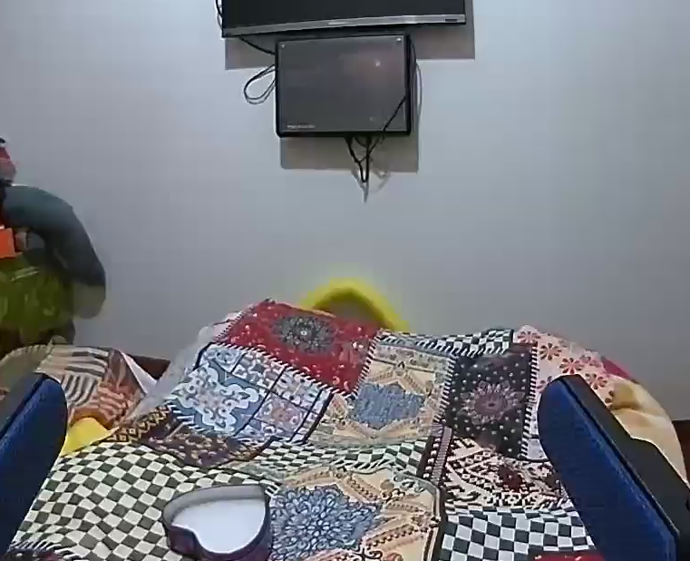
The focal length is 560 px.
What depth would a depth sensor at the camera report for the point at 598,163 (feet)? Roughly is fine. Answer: Depth: 5 ft.
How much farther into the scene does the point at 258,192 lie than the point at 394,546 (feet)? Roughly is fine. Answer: About 4 ft.
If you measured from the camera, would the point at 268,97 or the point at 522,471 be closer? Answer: The point at 522,471 is in front.
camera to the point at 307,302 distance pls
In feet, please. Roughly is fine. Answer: That's 6 ft.
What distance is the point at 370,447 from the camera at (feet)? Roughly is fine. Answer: Looks like 2 ft.
